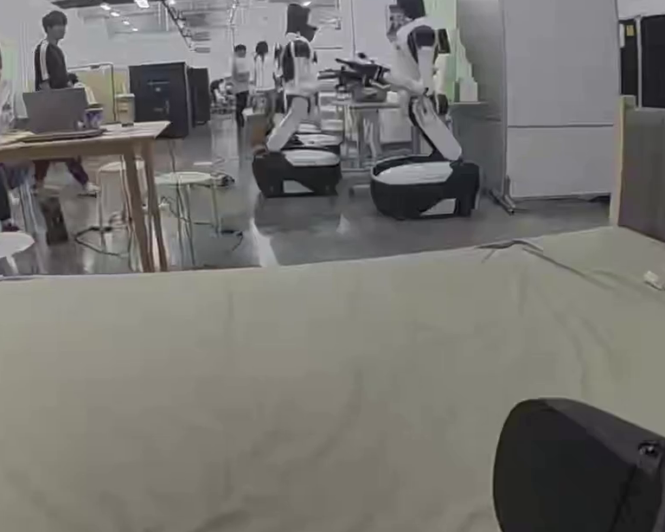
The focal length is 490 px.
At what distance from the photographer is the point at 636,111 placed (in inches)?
48.11

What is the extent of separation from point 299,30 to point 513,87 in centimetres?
175.4

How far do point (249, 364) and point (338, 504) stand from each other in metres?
0.317

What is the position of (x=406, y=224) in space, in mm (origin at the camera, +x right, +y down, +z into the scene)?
(478, -254, 3149)

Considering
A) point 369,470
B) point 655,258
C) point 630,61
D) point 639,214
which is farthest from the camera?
point 630,61

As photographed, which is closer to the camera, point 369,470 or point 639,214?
point 369,470

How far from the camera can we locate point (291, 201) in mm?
3771

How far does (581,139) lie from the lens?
327.3cm

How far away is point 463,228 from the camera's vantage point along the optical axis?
9.951ft

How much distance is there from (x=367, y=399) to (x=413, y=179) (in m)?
2.559

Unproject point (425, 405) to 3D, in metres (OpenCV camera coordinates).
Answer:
(0.133, 0.194, 0.675)

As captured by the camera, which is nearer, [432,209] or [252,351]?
[252,351]

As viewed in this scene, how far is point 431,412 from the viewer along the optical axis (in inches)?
25.96

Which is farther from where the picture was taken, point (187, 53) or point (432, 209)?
point (187, 53)

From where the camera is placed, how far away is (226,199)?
3.861 metres

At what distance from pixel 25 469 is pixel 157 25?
8492 millimetres

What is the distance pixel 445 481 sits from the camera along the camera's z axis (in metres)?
0.538

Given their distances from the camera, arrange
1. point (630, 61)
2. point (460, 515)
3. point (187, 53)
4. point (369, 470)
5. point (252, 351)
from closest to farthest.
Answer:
point (460, 515)
point (369, 470)
point (252, 351)
point (630, 61)
point (187, 53)

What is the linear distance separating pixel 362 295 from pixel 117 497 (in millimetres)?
647

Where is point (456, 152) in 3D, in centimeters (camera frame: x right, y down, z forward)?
(85.0, -72.9, 322.7)

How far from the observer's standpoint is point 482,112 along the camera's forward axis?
138.01 inches

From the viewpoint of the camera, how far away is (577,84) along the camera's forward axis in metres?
3.120

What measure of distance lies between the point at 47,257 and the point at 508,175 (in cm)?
305.7
